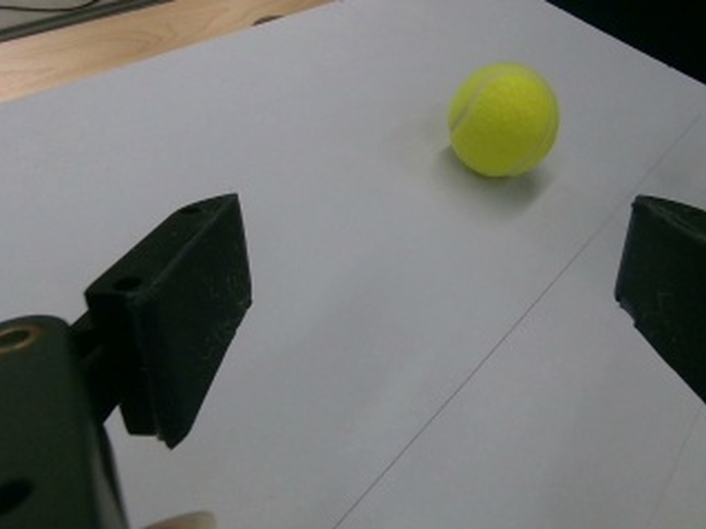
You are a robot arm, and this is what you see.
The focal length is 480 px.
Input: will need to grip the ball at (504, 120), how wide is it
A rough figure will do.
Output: 0.06 meters
